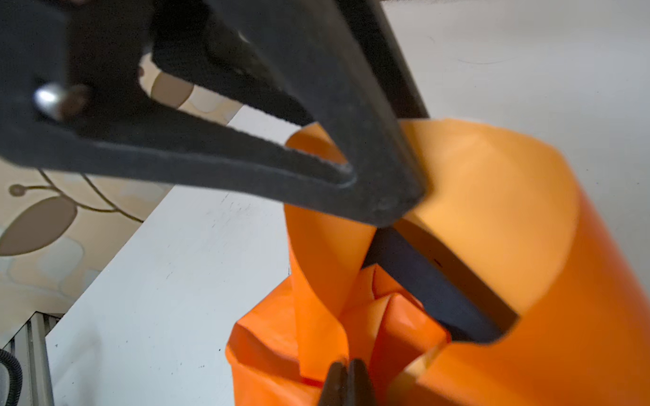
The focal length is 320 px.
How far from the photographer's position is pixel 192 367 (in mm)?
319

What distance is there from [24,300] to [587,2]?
2.743 feet

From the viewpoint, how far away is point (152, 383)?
33.5 cm

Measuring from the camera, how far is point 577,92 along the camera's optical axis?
0.852 feet

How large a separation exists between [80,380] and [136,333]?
8.4cm

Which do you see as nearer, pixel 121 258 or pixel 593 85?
pixel 593 85

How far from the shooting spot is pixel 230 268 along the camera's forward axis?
0.366 m

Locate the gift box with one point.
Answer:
[428, 286]

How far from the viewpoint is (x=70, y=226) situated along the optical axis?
53.7 cm

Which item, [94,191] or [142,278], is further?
[94,191]

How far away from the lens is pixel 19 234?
0.501m

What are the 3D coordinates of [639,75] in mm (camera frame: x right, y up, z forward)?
(257, 97, 239)

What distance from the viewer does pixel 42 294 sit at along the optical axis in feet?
1.769

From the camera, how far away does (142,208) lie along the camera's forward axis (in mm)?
597

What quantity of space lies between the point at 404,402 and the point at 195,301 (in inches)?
12.96

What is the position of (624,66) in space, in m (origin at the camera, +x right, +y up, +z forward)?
(0.256, 0.110, 0.250)

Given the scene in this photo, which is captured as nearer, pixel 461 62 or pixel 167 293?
pixel 461 62

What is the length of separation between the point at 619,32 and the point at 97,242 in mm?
747
